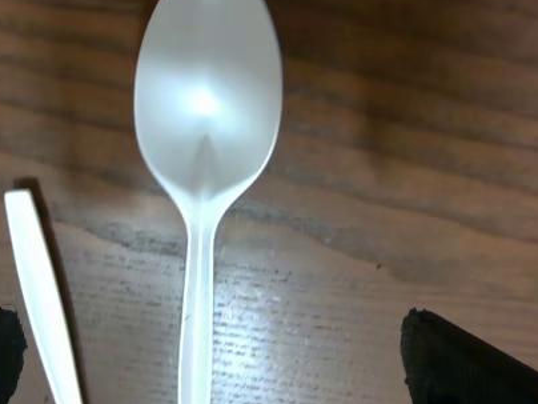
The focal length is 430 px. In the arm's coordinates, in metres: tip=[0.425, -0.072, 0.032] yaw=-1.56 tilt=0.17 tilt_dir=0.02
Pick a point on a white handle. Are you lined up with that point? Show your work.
White handle: at (196, 320)
Where the gripper would land: (204, 253)
Gap right in the image ≈ -0.003 m
Gap up in the image ≈ -0.024 m
Image right, in the arm's axes = (cos(yaw), sin(yaw)) = (cos(-1.56), sin(-1.56)) = (0.011, -1.000)
Image up, in the arm's axes = (-sin(yaw), cos(yaw)) = (1.000, 0.011)
Move = gap right * image right + gap up * image up = -0.003 * (0.011, -1.000) + (-0.024) * (1.000, 0.011) = (-0.024, 0.003) m
New position = tip + move = (0.425, -0.072) + (-0.024, 0.003) = (0.401, -0.069) m
Length of the move = sqrt((-0.024)^2 + 0.003^2) = 0.024 m
Lined up (within 0.02 m)? 0.024 >= 0.02, so no
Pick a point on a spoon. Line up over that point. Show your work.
Spoon: at (208, 68)
Where the gripper would land: (204, 253)
Gap right in the image ≈ 0.001 m
Gap up in the image ≈ 0.055 m
Image right, in the arm's axes = (cos(yaw), sin(yaw)) = (cos(-1.56), sin(-1.56)) = (0.011, -1.000)
Image up, in the arm's axes = (-sin(yaw), cos(yaw)) = (1.000, 0.011)
Move = gap right * image right + gap up * image up = 0.001 * (0.011, -1.000) + 0.055 * (1.000, 0.011) = (0.055, 0.000) m
New position = tip + move = (0.425, -0.072) + (0.055, 0.000) = (0.480, -0.072) m
Length of the move = sqrt(0.055^2 + 0.000^2) = 0.055 m
Lined up to begin with (within 0.02 m)? 0.055 >= 0.02, so no
